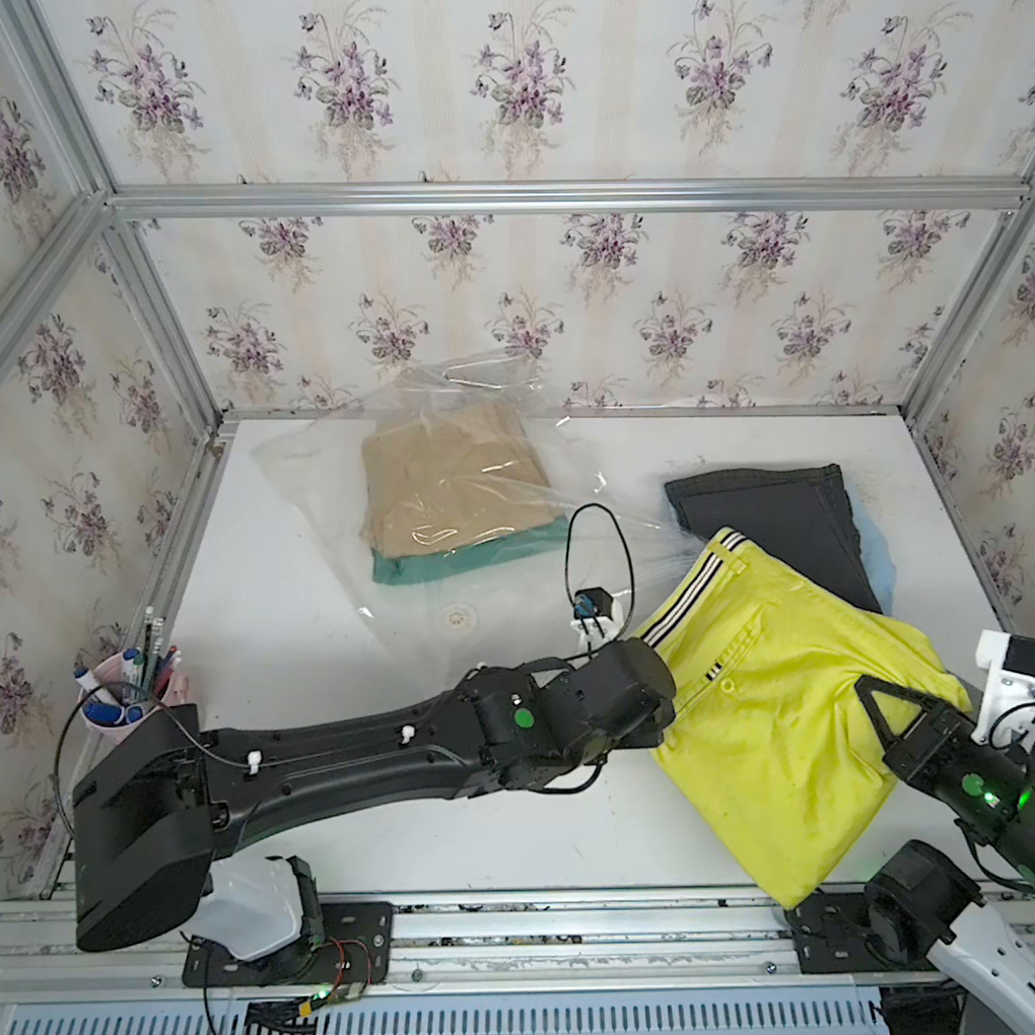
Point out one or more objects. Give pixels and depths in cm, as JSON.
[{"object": "beige folded trousers", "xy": [457, 476], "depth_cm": 100.3}]
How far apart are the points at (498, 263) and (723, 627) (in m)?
0.619
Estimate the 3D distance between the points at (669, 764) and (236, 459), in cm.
81.9
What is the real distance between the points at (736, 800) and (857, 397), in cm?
83.0
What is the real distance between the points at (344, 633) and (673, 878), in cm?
49.1
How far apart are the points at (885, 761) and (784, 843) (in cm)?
14.6
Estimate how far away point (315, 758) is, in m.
0.453
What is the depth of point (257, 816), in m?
0.423
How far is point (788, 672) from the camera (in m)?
0.695
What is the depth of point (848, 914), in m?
0.759
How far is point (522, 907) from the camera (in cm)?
77.8
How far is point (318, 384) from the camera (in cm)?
122.1
